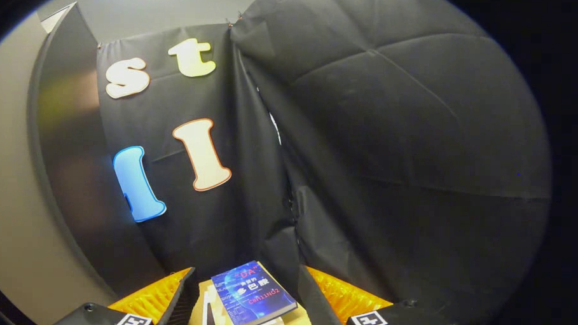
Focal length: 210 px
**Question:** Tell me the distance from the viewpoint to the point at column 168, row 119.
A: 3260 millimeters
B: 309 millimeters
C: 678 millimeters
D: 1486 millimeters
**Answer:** C

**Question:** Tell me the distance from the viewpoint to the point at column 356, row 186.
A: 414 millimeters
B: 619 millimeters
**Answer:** B

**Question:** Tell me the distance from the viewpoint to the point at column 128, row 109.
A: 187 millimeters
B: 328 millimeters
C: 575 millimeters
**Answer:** C

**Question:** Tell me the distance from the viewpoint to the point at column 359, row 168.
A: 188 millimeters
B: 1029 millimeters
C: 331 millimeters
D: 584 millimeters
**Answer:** D

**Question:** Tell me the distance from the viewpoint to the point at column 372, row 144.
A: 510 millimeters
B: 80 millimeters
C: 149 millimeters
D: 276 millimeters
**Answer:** A

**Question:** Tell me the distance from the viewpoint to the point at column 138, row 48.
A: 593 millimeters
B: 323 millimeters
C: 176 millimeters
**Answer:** A

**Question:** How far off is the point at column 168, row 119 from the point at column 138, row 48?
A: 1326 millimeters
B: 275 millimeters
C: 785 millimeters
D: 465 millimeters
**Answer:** D

